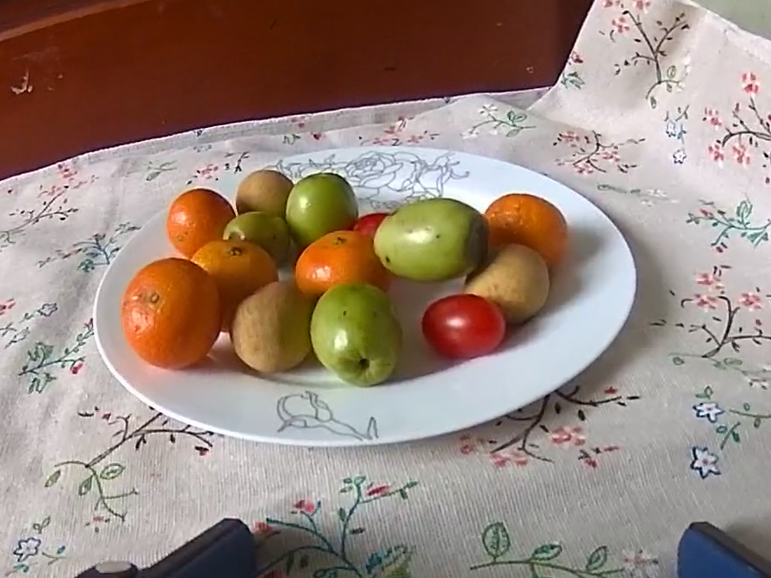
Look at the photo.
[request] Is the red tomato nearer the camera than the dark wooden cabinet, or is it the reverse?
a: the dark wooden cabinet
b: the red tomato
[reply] b
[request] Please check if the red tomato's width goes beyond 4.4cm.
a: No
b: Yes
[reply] a
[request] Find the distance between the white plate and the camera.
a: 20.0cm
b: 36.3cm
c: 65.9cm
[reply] a
